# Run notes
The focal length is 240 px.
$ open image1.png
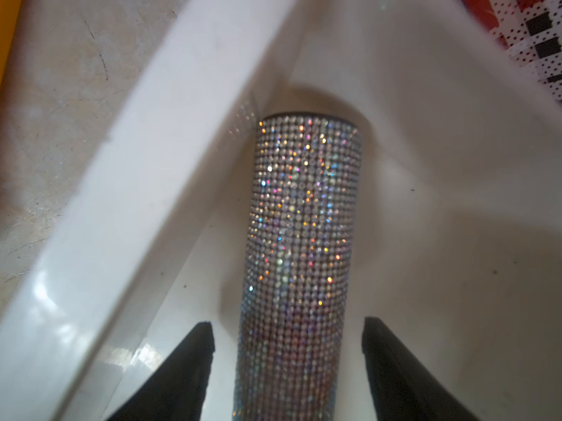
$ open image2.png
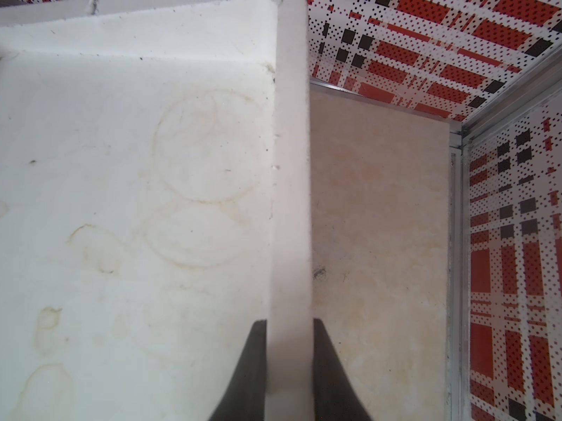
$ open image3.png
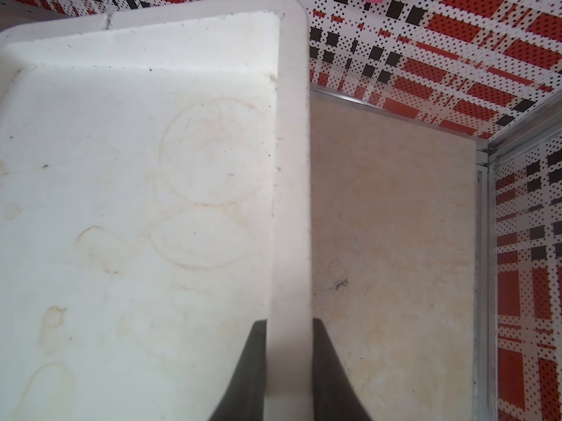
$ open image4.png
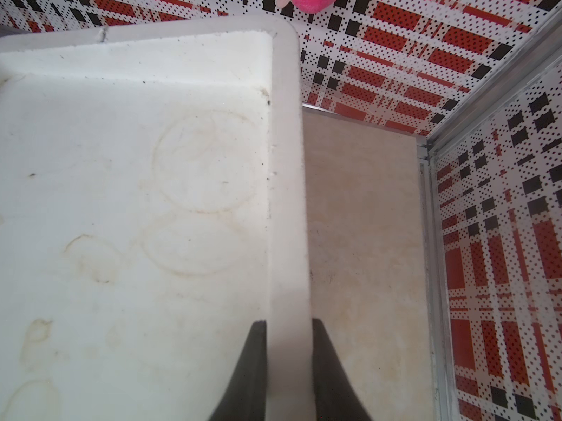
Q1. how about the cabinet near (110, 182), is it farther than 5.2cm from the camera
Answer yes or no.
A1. yes

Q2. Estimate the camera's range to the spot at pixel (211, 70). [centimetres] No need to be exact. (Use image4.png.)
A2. Around 15cm.

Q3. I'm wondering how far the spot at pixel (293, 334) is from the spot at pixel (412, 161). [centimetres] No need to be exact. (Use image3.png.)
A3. Roughly 45cm.

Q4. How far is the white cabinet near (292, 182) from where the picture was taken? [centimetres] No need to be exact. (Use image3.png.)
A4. 10cm from the camera.

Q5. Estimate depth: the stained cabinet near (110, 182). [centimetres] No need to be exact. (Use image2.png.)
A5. It's 12cm away.

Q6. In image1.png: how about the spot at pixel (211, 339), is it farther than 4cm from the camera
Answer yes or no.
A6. yes

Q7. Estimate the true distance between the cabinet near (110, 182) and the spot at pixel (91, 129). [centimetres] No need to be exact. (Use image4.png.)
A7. approx 4cm

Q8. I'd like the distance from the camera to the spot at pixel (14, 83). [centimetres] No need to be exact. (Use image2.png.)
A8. Looks like 14cm.

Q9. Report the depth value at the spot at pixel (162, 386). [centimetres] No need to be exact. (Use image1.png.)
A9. About 6cm from the camera.

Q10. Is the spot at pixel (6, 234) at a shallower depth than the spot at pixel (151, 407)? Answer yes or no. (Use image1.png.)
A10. no

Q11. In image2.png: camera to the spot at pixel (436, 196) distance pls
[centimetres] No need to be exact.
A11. Estimated at 42cm.

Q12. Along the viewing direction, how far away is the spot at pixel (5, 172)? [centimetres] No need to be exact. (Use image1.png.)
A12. It's roughly 21cm from the lens.

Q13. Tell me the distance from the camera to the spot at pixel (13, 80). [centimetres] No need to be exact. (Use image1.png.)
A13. 21cm, roughly.

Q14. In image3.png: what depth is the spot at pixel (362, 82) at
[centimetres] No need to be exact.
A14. Depth: 45cm.

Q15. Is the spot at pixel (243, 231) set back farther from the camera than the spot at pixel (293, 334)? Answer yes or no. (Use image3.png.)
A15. yes

